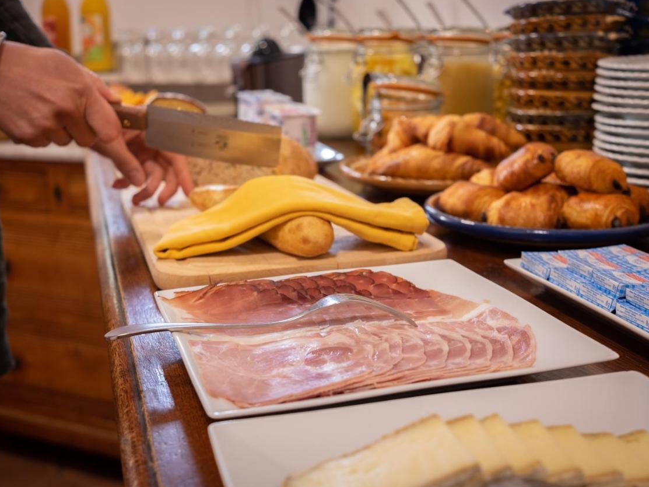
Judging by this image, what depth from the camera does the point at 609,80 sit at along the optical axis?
4.31 feet

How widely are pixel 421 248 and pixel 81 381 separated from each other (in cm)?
201

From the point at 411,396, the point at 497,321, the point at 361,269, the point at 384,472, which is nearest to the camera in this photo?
the point at 384,472

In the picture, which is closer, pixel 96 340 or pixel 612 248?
pixel 612 248

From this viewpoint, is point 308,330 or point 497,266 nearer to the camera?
point 308,330

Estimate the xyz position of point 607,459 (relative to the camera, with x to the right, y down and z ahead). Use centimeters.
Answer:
(17, 13, 43)

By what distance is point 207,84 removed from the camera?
3.54m

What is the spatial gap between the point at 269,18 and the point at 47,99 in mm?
3067

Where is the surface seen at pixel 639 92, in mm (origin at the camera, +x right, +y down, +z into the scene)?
(555, -266, 1258)

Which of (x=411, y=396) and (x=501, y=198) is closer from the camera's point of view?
(x=411, y=396)

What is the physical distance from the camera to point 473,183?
3.63 ft

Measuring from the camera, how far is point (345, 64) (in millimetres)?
2185

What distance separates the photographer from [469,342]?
0.63m

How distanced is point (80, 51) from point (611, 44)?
3.31 m

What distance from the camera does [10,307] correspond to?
8.93ft

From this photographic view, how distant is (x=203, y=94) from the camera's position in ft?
11.8

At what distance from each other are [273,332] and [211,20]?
11.4ft

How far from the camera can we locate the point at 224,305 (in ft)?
2.40

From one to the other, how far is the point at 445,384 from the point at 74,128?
2.52ft

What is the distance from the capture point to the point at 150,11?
3.82m

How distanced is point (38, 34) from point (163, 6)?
2.60 metres

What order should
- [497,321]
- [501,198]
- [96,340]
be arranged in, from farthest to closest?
1. [96,340]
2. [501,198]
3. [497,321]

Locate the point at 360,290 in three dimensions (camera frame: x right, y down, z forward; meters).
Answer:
(0.04, 0.05, 0.77)
